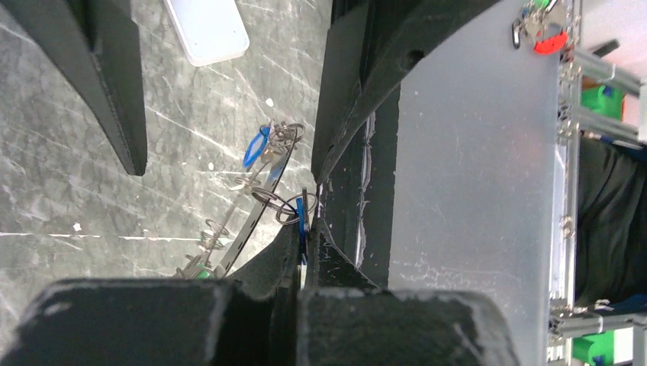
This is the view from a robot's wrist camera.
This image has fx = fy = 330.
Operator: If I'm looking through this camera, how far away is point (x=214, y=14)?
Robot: around 0.362m
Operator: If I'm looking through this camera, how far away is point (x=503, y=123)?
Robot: around 0.583m
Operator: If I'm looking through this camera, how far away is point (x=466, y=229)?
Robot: around 0.539m
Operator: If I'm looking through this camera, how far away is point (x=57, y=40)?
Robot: around 0.085m
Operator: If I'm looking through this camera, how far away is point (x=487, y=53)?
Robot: around 0.570m
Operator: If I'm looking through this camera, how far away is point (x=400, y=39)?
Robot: around 0.095m
